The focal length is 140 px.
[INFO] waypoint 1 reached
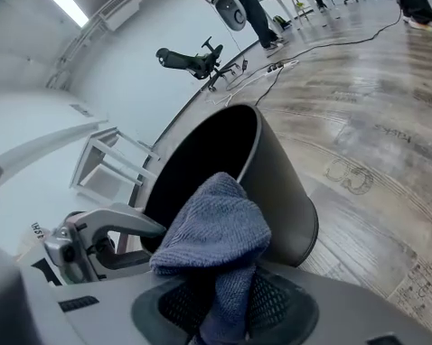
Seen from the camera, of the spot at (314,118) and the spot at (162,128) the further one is the spot at (162,128).
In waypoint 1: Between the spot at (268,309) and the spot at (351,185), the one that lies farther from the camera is the spot at (351,185).
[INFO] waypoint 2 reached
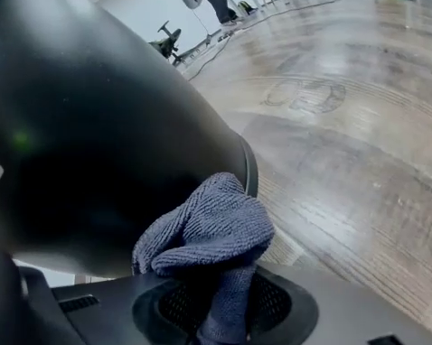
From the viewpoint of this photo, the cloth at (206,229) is seven centimetres away.
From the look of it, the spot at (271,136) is fifteen centimetres from the camera.
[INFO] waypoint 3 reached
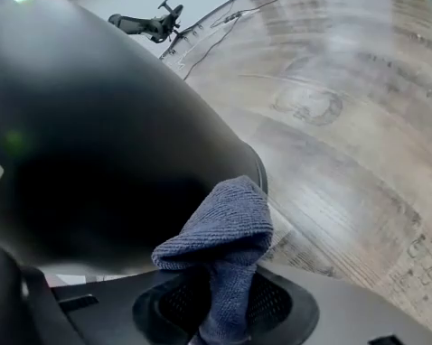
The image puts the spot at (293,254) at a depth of twelve centimetres.
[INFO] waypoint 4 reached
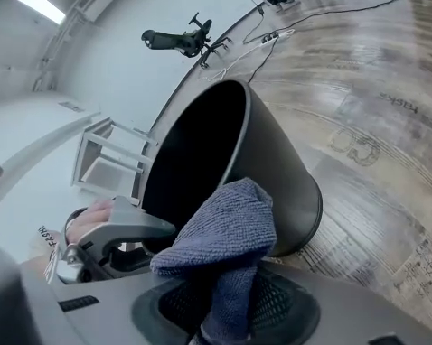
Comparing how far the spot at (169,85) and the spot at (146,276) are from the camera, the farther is the spot at (169,85).
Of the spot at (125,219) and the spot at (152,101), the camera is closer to the spot at (125,219).
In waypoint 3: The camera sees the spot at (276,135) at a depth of nineteen centimetres.
